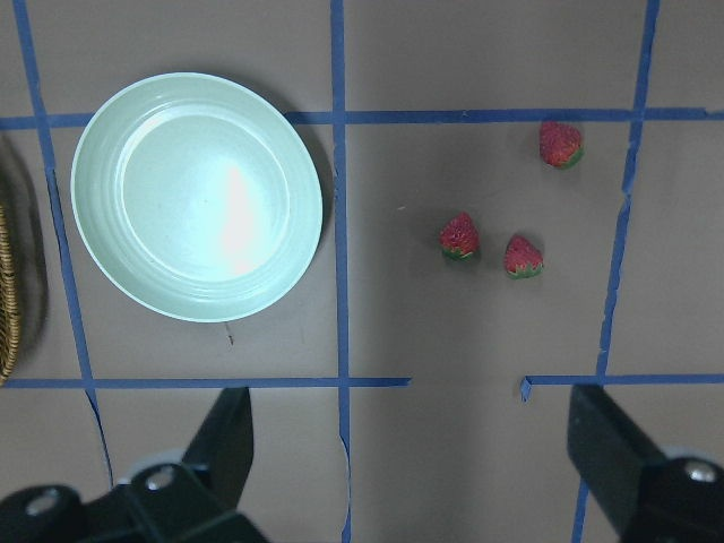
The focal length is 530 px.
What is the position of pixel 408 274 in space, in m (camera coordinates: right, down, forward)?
(0.033, 0.004, 0.458)

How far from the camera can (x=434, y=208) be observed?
0.441m

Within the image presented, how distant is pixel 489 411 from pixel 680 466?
1.344ft

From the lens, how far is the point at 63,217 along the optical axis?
1.450ft

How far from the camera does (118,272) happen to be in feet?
1.425

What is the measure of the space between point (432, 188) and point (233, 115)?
168 millimetres

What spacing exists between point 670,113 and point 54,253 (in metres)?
0.521

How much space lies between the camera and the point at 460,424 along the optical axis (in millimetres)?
504

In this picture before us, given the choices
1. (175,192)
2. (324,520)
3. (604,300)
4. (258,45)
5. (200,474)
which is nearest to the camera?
(200,474)

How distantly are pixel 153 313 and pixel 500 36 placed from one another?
36.9 centimetres

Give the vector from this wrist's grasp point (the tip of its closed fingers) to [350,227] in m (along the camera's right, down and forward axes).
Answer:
(-0.029, -0.074, 0.286)

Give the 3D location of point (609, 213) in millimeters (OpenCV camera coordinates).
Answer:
(199, -47, 443)

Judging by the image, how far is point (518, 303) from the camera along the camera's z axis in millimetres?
467

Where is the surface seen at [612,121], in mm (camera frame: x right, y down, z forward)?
(192, -118, 420)

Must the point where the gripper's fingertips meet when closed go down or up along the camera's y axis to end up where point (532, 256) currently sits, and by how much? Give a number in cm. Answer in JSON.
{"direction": "up", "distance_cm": 4.9}

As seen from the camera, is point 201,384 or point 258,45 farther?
point 201,384

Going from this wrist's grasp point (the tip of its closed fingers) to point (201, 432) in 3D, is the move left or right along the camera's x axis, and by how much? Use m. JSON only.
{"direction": "left", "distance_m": 0.049}

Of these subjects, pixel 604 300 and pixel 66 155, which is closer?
pixel 66 155

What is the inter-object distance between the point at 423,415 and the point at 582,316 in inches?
6.74

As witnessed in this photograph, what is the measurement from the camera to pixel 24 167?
431 mm

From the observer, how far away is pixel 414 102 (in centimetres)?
41.6

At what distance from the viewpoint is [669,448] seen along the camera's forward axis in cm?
51.3

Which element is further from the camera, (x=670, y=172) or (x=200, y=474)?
(x=670, y=172)

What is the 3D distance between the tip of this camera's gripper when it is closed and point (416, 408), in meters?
0.353

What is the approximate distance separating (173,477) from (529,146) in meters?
0.391

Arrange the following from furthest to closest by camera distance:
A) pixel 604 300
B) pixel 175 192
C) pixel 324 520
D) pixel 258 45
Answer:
pixel 324 520, pixel 604 300, pixel 175 192, pixel 258 45

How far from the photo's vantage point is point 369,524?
53.9 cm
